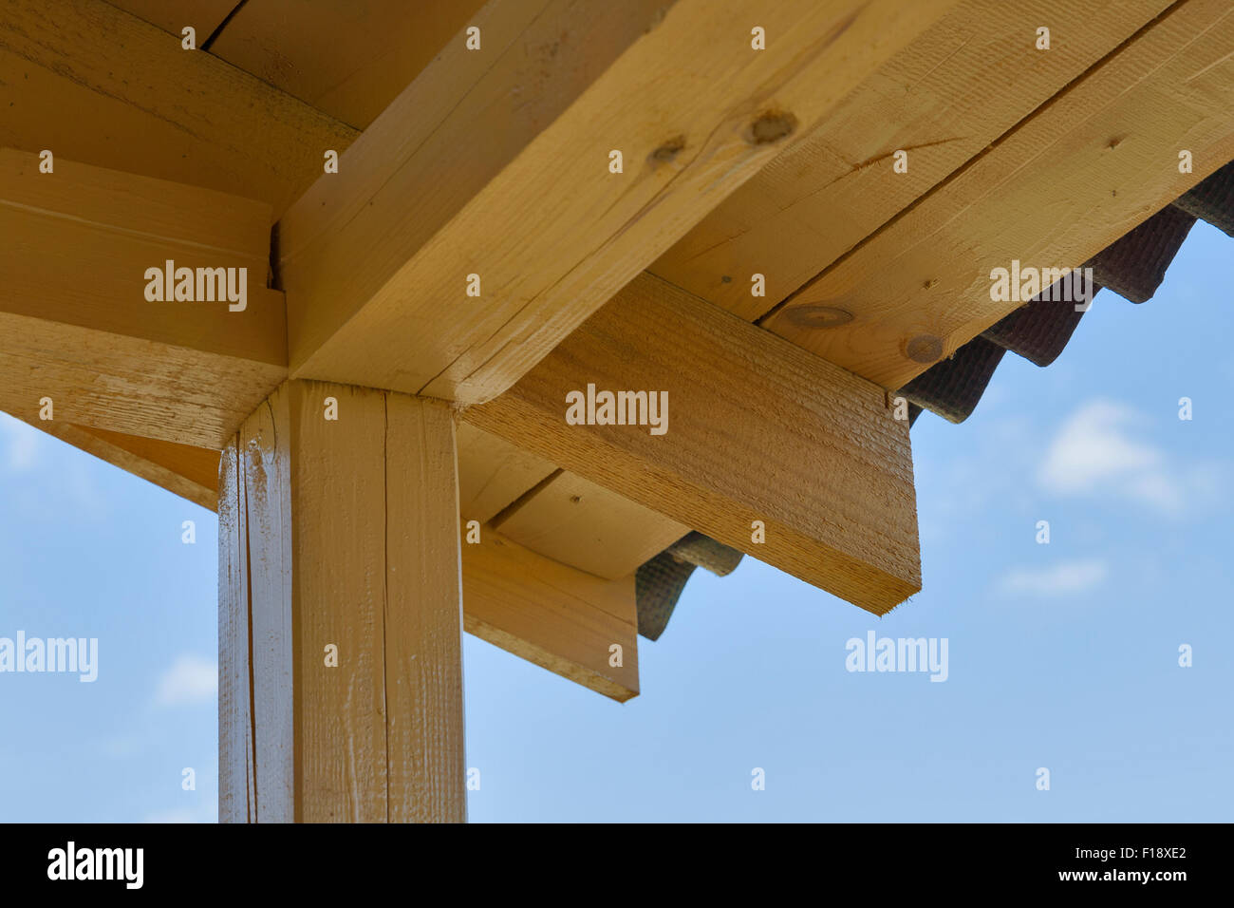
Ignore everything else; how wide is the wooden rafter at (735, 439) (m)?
Something like 0.16 metres.
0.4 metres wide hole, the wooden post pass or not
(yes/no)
yes
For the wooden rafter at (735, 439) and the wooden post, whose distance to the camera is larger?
It's the wooden rafter.
